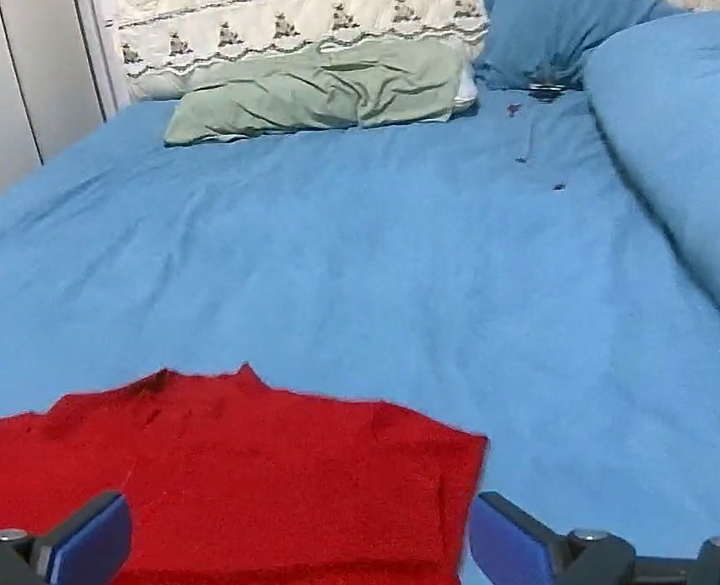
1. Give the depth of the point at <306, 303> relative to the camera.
around 65.2 cm
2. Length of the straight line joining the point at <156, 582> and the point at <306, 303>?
around 35.8 cm
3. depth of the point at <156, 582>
around 34.3 cm
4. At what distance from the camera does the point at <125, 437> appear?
around 47.5 cm
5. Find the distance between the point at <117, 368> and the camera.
around 57.4 cm
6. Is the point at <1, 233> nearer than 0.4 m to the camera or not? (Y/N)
N
